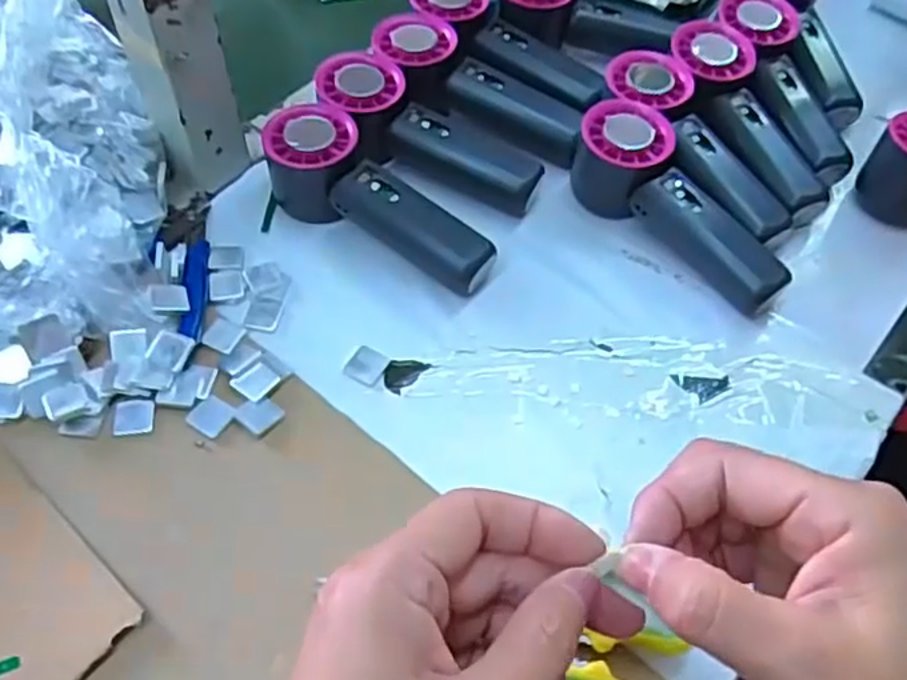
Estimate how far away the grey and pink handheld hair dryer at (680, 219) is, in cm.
49.4
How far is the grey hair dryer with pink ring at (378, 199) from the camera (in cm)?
48.8
